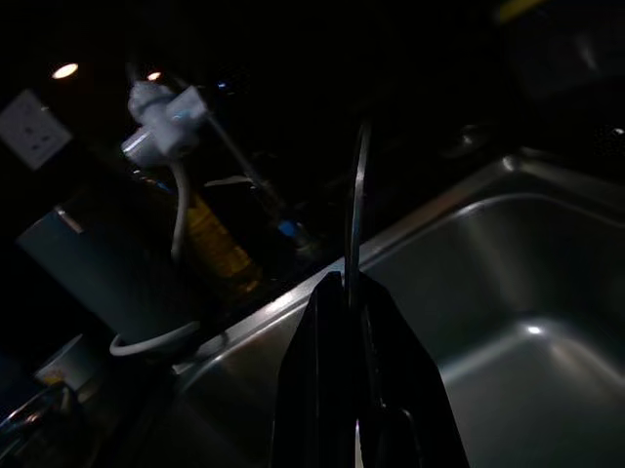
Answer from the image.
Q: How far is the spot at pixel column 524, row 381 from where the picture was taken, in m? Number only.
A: 0.427
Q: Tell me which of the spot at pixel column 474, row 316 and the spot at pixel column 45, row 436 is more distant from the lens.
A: spot at pixel column 474, row 316
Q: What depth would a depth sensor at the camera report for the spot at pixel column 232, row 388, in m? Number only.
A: 0.503
